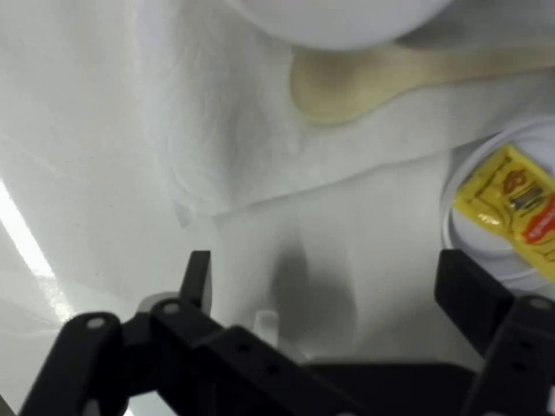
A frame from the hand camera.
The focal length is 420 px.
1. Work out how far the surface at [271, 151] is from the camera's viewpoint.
around 18.0 cm
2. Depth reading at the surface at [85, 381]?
around 8.4 cm
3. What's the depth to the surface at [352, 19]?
around 15.3 cm
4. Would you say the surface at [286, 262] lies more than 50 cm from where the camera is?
no
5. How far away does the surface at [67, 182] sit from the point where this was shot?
around 17.7 cm
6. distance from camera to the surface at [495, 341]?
around 9.7 cm
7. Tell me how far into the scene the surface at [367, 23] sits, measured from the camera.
around 15.4 cm
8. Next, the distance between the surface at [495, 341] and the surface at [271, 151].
around 11.1 cm
